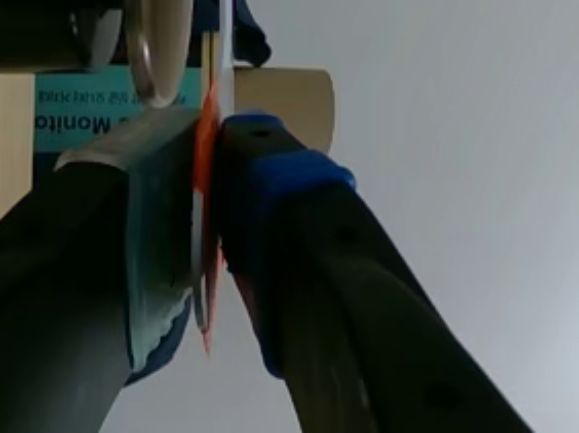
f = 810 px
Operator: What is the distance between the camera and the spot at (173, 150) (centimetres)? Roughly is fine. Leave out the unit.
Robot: 11
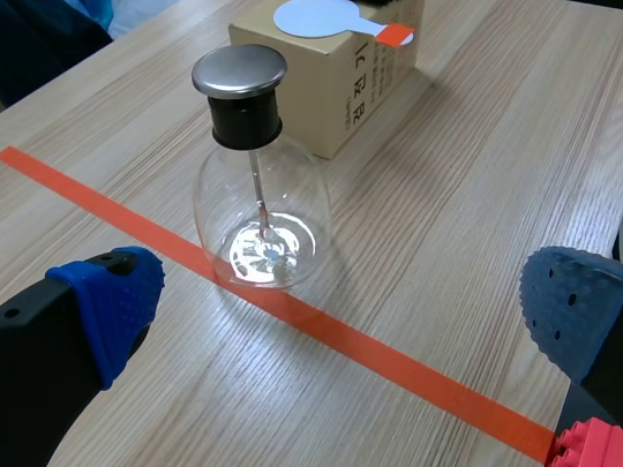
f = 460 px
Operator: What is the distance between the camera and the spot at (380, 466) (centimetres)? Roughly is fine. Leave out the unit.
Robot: 25
